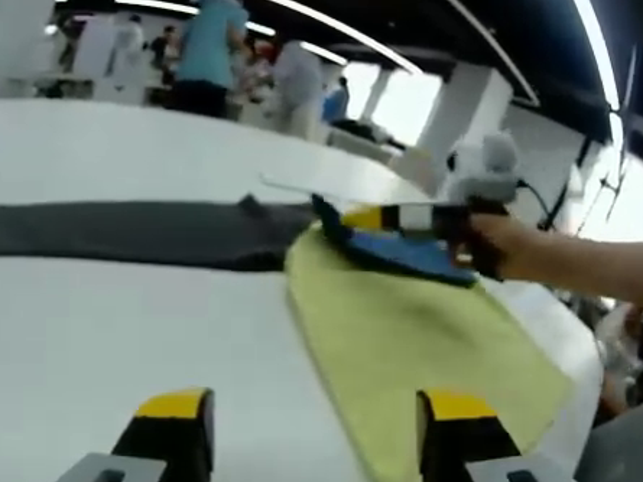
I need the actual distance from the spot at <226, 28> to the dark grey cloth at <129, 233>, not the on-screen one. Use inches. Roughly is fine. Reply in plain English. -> Measured in 3D, the distance from the spot at <226, 28> to the dark grey cloth at <129, 233> is 75 inches.
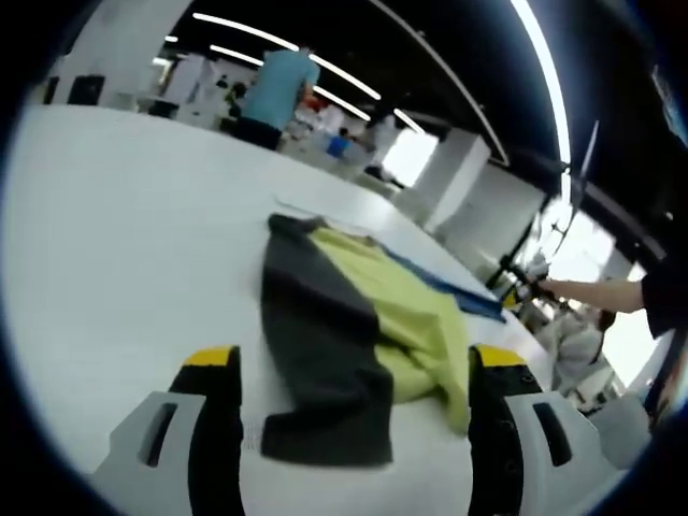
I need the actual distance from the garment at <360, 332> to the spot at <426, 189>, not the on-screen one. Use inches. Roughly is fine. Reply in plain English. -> Measured in 3D, the distance from the garment at <360, 332> to the spot at <426, 189> is 175 inches.
